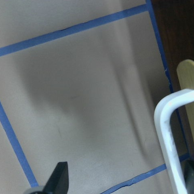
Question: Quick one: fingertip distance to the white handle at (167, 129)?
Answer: about 49 millimetres

